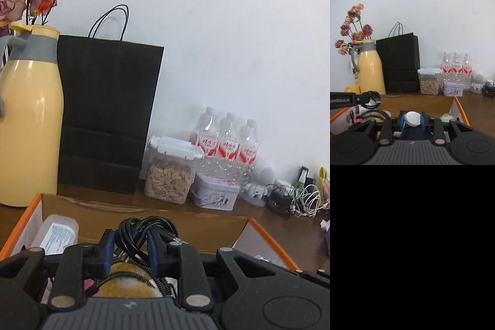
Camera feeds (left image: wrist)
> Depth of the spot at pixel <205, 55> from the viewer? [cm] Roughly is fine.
Looking through the camera, the spot at pixel <205, 55> is about 57 cm away.
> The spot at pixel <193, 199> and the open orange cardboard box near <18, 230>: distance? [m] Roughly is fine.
distance from the spot at pixel <193, 199> to the open orange cardboard box near <18, 230> is roughly 0.42 m
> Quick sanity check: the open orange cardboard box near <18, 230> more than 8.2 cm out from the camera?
Yes.
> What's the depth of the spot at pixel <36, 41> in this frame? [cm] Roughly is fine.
The spot at pixel <36, 41> has a depth from the camera of 29 cm.
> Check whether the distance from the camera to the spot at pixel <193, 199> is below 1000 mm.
Yes.
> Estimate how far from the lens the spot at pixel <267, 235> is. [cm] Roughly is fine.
In camera coordinates, the spot at pixel <267, 235> has a depth of 31 cm.
